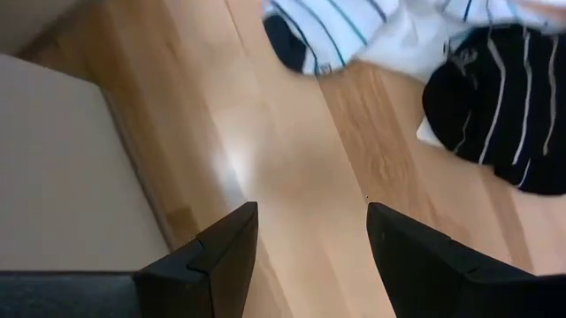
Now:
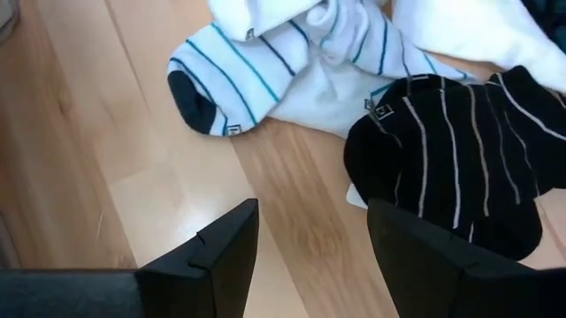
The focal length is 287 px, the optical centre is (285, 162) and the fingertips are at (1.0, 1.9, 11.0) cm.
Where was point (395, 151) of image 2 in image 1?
[471, 92]
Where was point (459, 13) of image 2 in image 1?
out of view
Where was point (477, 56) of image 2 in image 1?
out of view
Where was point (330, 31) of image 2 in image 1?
out of view
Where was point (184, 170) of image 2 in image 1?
[275, 103]
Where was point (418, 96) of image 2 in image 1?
[501, 41]
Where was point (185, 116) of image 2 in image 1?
[279, 54]
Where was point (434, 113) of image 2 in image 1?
[515, 58]
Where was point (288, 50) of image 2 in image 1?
out of view
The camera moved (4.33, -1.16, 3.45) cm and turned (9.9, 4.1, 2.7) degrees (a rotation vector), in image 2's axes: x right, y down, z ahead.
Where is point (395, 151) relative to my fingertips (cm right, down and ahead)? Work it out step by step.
Same point in image 1: (471, 92)
Lens distortion: small
Corrected for the turn = (471, 92) rotated by (-9.9, -4.1, -2.7) degrees = (436, 137)
Disparity in x = 436 - 395 = 41 px
Pixels from centre = 436 - 285 = 151 px
Depth = (focal length · move right - pixels from centre · move ahead) / disparity = (287 · 4.33 - 151 · 3.45) / 41 = (1242.71 - 520.95) / 41 = 721.76 / 41 = 17.6 cm
Right of the camera = (x - centre x) · depth / focal length = (395 - 285) · 17.6 / 287 = 6.7 cm
Down from the camera = (y - centre y) · depth / focal length = (151 - 162) · 17.6 / 287 = -0.7 cm
Offset = (right, down, depth) - fingertips = (6.7, -0.7, 17.6) - (1.0, 1.9, 11.0) = (5.7, -2.6, 6.6) cm
Between the fingers? no
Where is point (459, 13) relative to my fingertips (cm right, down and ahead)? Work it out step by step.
Same point in image 1: out of view, so can't triangulate
Depth ≈ 20.1 cm
Right of the camera = (x - centre x) · depth / focal length = (459 - 285) · 20.1 / 287 = 12.2 cm
Down from the camera = (y - centre y) · depth / focal length = (13 - 162) · 20.1 / 287 = -10.4 cm
Offset = (right, down, depth) - fingertips = (12.2, -10.4, 20.1) - (1.0, 1.9, 11.0) = (11.2, -12.3, 9.1) cm
Between the fingers? no
